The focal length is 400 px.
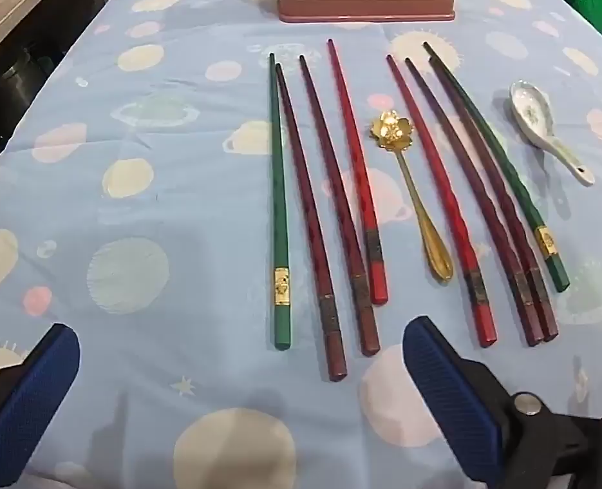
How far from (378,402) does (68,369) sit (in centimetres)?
12.5

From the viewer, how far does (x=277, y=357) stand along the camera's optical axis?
0.175 m

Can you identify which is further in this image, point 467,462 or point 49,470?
point 49,470

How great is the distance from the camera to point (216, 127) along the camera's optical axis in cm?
25.5

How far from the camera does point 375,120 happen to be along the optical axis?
245mm

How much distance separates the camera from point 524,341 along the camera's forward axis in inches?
6.84

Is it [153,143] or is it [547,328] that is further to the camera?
[153,143]

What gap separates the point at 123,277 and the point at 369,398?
0.137 m

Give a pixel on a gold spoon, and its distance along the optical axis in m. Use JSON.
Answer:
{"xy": [415, 200], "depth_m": 0.220}

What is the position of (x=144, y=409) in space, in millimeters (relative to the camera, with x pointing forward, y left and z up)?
(159, 68, -77)

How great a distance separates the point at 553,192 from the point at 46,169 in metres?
0.352

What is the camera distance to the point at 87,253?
202 millimetres

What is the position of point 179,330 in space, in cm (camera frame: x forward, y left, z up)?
(18.1, 5.7, -4.2)

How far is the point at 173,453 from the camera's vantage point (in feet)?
0.489

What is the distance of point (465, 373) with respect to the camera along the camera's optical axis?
0.290 feet

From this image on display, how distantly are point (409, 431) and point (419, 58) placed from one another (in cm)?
28.0

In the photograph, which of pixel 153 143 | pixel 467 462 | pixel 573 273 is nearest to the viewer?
pixel 467 462

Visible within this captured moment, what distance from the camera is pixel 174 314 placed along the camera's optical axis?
18.5 centimetres
